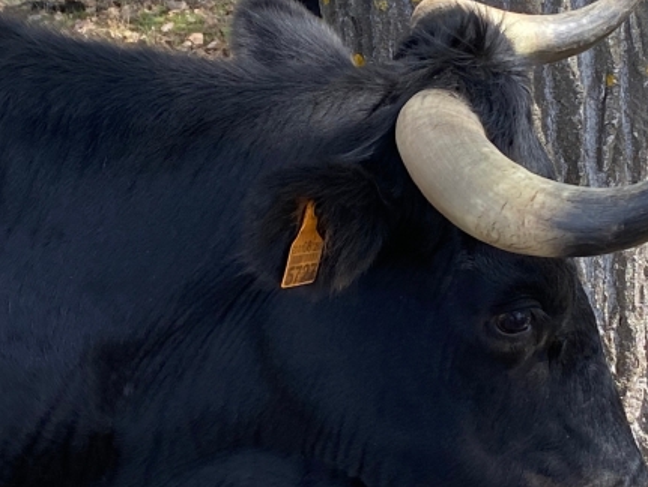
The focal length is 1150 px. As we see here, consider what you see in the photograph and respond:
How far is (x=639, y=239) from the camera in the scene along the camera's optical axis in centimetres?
190

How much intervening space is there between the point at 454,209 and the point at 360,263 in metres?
0.25

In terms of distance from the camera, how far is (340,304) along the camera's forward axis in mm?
2302

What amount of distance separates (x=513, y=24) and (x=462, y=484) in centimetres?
99

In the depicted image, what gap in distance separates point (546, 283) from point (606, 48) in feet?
2.94

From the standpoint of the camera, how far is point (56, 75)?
8.25ft

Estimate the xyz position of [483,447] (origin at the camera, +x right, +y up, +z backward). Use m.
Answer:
(0.33, -0.43, -2.39)

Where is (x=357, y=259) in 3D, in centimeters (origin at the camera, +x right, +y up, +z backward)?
(6, -3, -211)

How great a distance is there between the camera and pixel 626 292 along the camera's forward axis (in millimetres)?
3034

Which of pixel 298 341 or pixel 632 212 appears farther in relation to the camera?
pixel 298 341

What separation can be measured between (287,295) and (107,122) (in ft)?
1.79

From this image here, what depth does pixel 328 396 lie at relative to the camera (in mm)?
2376

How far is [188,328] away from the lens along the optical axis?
2.41m

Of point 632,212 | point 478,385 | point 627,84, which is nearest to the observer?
point 632,212

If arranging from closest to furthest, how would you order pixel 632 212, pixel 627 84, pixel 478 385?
1. pixel 632 212
2. pixel 478 385
3. pixel 627 84

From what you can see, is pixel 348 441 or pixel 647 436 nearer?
pixel 348 441

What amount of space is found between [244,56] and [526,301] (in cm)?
94

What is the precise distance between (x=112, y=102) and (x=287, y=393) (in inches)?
28.4

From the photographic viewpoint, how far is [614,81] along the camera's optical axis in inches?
114

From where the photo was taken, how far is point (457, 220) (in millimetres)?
1962

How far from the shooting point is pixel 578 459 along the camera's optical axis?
2410mm

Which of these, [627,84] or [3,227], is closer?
[3,227]

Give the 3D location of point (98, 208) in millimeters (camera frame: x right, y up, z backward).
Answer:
(-466, 73, -2414)
